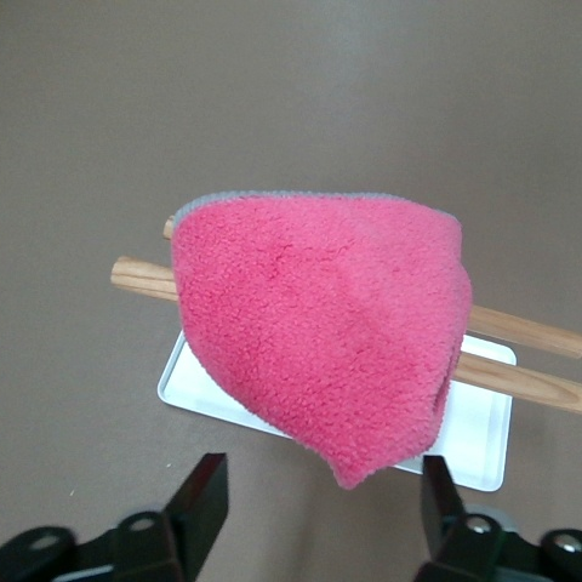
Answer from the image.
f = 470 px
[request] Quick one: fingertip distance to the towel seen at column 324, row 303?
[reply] 60 mm
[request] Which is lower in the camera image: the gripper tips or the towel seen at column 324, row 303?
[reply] the gripper tips
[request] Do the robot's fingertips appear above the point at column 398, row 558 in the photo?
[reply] yes
